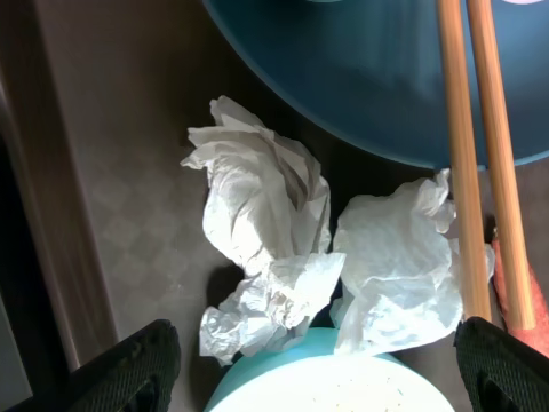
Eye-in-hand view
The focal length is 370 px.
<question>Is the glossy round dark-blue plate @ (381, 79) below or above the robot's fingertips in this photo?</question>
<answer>above</answer>
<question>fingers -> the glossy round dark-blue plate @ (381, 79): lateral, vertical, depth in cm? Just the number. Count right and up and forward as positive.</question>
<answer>[+3.0, +5.0, +10.2]</answer>
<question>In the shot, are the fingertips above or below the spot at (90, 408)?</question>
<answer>above</answer>
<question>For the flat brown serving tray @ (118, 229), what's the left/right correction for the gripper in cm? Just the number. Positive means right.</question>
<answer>-8.4</answer>
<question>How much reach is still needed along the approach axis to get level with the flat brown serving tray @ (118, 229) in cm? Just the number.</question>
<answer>6.8</answer>
